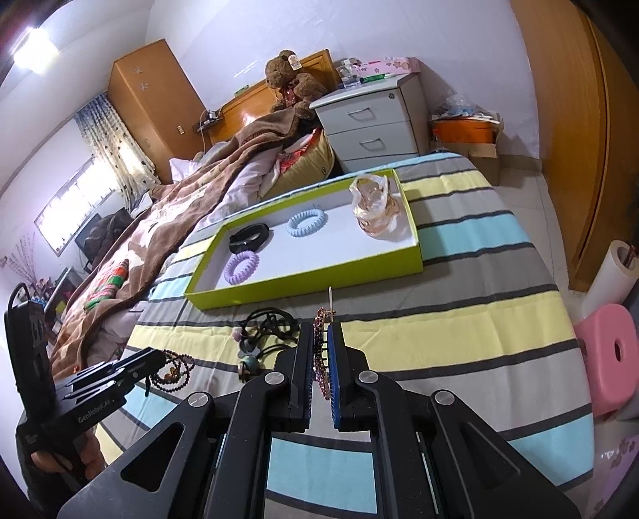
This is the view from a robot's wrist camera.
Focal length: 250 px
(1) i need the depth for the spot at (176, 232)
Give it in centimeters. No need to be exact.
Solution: 74 cm
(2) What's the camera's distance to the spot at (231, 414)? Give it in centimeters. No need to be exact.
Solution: 7 cm
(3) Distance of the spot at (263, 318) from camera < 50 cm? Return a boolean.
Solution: True
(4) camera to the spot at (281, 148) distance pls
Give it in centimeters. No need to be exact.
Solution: 100 cm
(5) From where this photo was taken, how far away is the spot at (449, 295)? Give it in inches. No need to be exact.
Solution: 7 in
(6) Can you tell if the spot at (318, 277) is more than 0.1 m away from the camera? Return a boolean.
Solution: True
